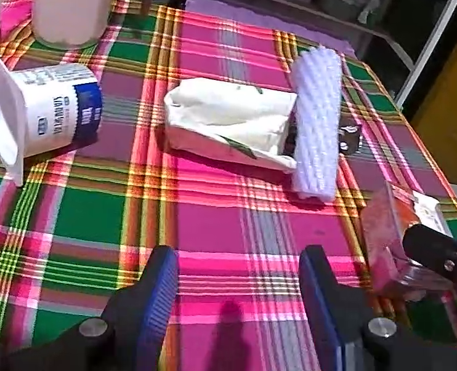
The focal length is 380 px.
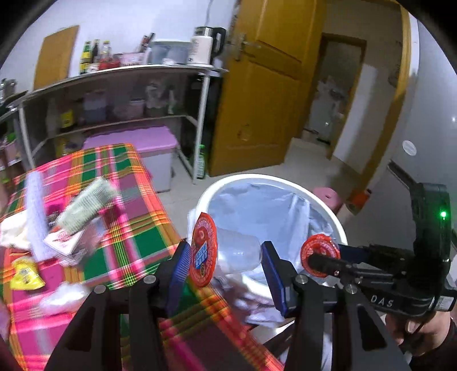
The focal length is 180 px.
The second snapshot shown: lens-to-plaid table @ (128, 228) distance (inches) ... 7.8
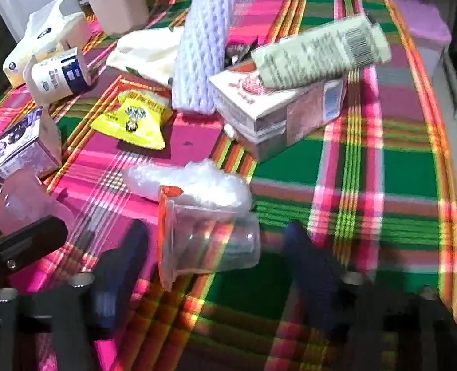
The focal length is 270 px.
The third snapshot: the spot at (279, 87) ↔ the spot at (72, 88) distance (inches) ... 8.7
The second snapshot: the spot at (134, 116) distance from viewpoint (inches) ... 35.1
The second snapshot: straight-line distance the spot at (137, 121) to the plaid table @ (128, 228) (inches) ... 38.6
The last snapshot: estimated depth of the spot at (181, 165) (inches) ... 6.8
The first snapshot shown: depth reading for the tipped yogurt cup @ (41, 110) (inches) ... 7.3
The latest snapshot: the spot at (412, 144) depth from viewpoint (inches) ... 5.7
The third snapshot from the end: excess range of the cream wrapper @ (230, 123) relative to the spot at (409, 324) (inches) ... 1.9
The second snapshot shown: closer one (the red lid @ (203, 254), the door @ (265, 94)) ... red lid
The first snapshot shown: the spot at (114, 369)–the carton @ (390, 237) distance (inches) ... 7.4
